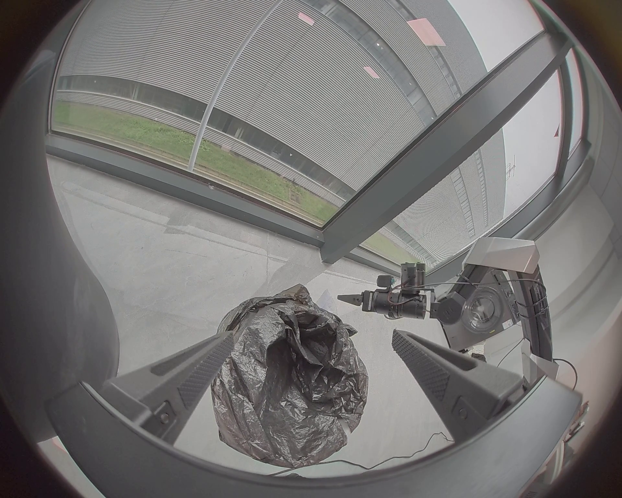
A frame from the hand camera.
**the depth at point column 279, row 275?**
The depth is 56.0 centimeters.

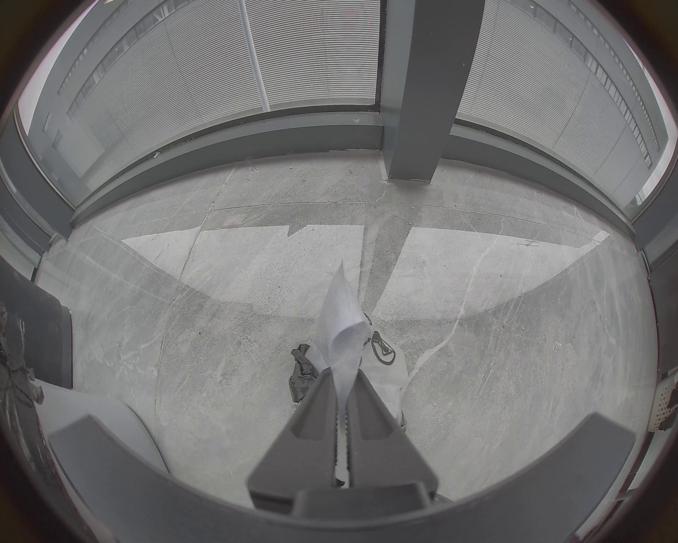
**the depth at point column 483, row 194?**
The depth is 22.7 centimeters.

